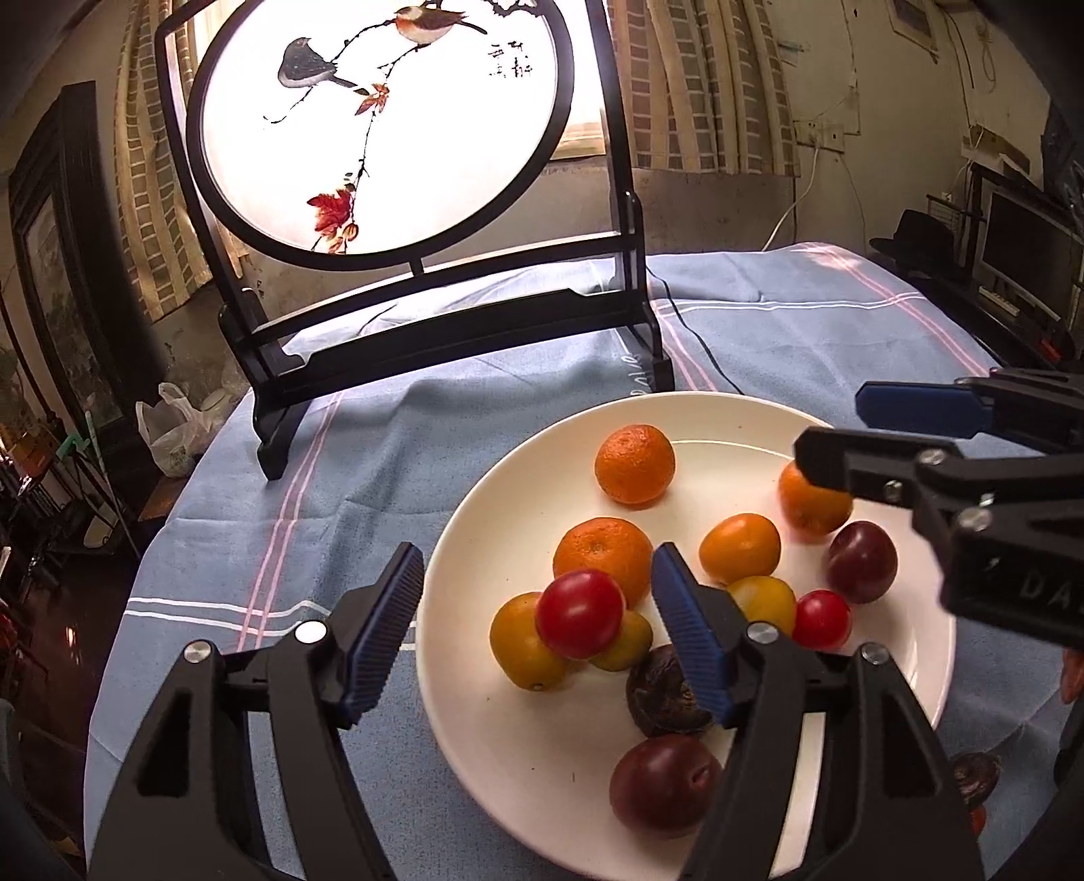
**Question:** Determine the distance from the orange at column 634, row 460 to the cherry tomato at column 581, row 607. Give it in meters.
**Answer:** 0.099 m.

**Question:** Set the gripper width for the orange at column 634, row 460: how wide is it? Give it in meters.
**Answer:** 0.043 m.

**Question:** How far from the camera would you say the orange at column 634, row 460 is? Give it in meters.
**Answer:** 0.208 m.

